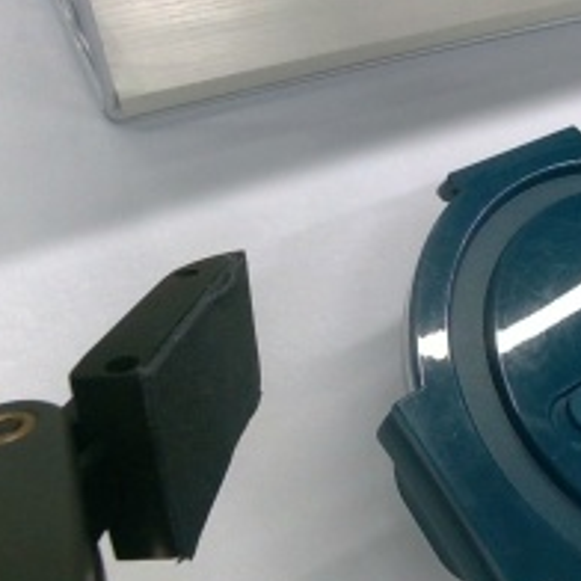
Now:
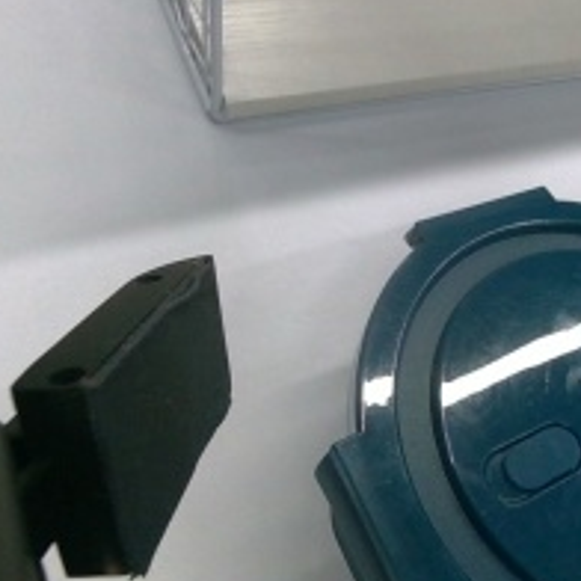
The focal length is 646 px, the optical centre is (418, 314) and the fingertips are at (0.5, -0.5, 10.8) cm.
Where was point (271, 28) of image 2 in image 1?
[167, 11]
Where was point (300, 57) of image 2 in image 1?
[202, 40]
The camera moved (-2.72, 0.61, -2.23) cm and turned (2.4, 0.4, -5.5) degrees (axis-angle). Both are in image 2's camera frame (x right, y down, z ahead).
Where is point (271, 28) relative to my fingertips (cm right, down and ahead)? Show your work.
In image 1: (167, 11)
Lens distortion: small
With the camera's turn undone = (167, 11) rotated by (-2.4, -0.4, 5.5) degrees = (195, 20)
Shift in x = 195 - 271 = -76 px
Pixels from centre = 195 - 418 = -223 px
Depth = (focal length × move right - pixels from centre × move ahead) / shift = (646 × (-2.72) - (-223) × (-2.23)) / (-76) = (-1757.12 - 497.29) / (-76) = -2254.41 / (-76) = 29.7 cm
Right of the camera ≈ -6.8 cm
Down from the camera ≈ -13.3 cm
From the fingertips = (right, down, depth) - fingertips = (-6.8, -13.3, 29.7) - (0.5, -0.5, 10.8) = (-7.3, -12.8, 18.9) cm
Would the fingertips close on that exact spot? no
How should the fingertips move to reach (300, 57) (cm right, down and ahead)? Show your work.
In image 1: (202, 40)
Lens distortion: small
With the camera's turn undone = (202, 40) rotated by (-2.4, -0.4, 5.5) degrees = (226, 52)
Shift in x = 226 - 300 = -74 px
Pixels from centre = 226 - 418 = -192 px
Depth = (focal length × move right - pixels from centre × move ahead) / shift = (646 × (-2.72) - (-192) × (-2.23)) / (-74) = (-1757.12 - 428.16) / (-74) = -2185.28 / (-74) = 29.5 cm
Right of the camera = (x - centre x) × depth / focal length = (300 - 418) × 29.5 / 646 = -5.4 cm
Down from the camera = (y - centre y) × depth / focal length = (57 - 314) × 29.5 / 646 = -11.7 cm
From the fingertips = (right, down, depth) - fingertips = (-5.4, -11.7, 29.5) - (0.5, -0.5, 10.8) = (-5.9, -11.2, 18.7) cm
Would the fingertips close on that exact spot? no
